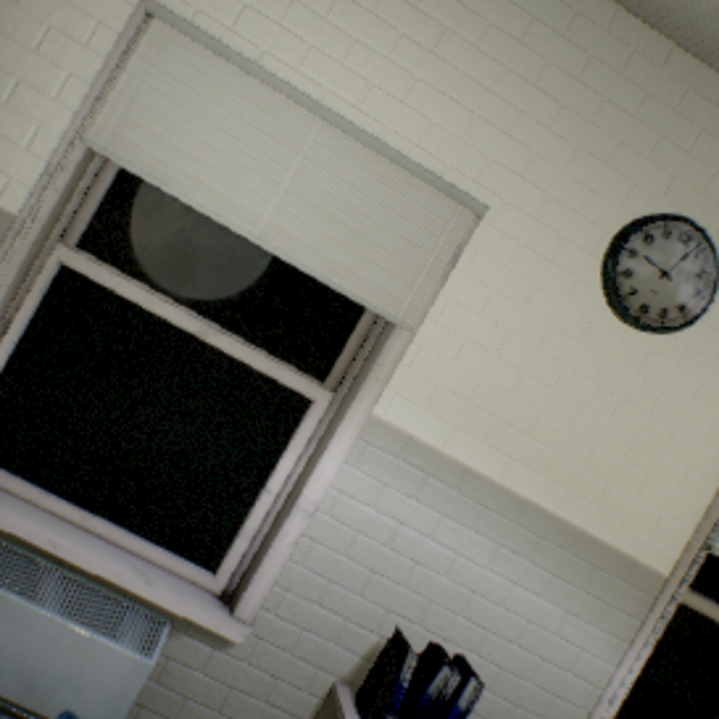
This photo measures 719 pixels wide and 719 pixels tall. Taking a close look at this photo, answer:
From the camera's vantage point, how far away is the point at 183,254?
3.00 m

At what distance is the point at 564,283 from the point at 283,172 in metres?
1.10

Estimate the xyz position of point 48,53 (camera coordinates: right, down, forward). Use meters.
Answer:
(-1.01, -1.00, 2.68)

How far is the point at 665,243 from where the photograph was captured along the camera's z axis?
307cm

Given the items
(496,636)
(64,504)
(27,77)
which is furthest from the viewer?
(496,636)

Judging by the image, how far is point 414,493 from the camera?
3.08 meters

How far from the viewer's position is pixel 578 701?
329 centimetres

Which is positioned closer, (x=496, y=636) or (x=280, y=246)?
(x=280, y=246)

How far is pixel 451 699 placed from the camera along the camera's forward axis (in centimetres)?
294

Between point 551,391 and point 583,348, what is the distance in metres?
0.19

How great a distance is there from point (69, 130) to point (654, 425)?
7.66ft

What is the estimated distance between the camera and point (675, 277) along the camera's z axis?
310 cm

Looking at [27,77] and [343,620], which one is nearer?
[27,77]

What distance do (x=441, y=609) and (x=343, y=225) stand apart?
1.45 metres

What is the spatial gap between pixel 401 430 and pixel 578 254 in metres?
0.91

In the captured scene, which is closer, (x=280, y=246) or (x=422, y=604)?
(x=280, y=246)

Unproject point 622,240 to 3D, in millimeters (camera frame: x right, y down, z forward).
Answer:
(936, -429, 3027)

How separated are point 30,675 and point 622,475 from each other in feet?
7.22

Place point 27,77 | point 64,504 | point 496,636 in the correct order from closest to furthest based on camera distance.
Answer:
point 27,77 → point 64,504 → point 496,636

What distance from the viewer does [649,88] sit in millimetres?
3051

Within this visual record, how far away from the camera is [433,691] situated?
2.84 m

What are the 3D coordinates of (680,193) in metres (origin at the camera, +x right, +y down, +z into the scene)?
(1.18, -0.62, 3.12)

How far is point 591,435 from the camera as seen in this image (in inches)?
125
